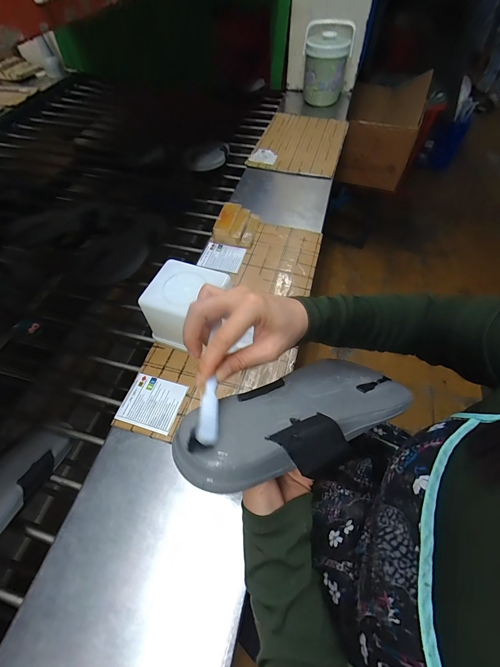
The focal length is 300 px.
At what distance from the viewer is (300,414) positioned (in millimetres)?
263

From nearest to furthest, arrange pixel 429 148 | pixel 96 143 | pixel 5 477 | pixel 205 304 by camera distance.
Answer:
pixel 205 304
pixel 5 477
pixel 96 143
pixel 429 148

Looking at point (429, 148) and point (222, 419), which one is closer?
point (222, 419)

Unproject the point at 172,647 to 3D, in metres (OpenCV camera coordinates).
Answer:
(-0.081, 0.327, 0.309)

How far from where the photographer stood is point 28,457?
0.419 meters

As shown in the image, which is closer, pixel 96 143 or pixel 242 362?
pixel 242 362

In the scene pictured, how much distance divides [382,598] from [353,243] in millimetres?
1891

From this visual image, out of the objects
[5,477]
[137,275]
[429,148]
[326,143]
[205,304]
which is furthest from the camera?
[429,148]

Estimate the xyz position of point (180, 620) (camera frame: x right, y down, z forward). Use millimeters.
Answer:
(-76, 311, 321)

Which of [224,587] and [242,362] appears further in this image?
[224,587]

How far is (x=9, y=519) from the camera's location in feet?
1.176

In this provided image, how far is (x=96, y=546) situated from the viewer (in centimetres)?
35.0

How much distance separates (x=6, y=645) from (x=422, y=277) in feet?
7.389

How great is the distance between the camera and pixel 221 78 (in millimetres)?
1033

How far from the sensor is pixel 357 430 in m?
0.276

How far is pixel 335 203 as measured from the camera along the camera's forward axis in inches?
69.53

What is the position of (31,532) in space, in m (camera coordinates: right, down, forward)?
(-0.296, 0.269, 0.401)

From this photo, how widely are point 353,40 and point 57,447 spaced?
1.392 meters

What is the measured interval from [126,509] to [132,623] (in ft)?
0.356

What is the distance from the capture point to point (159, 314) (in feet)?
1.385

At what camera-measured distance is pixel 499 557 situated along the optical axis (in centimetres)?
15.4

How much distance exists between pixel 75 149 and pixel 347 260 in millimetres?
1434

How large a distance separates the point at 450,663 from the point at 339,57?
1334 millimetres
